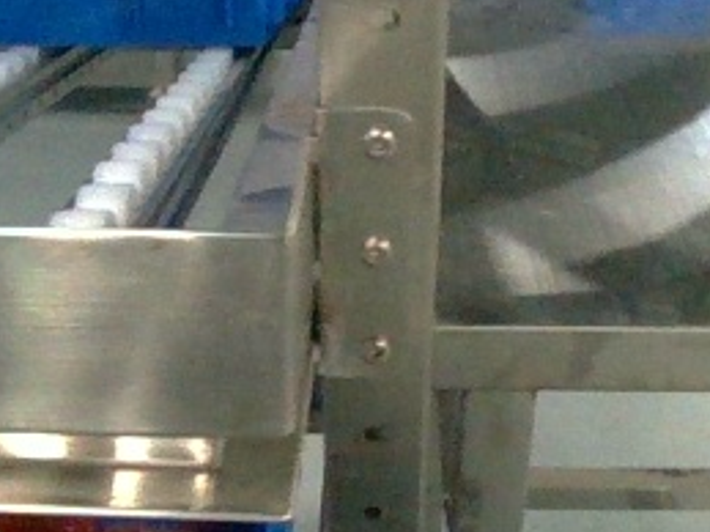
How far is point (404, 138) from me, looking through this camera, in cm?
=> 43.7 centimetres
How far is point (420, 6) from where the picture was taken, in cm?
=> 41.2 centimetres
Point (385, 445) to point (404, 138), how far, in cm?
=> 15.7 centimetres
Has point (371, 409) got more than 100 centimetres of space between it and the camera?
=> no
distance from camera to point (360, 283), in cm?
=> 46.8 centimetres
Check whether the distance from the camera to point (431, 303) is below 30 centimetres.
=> no
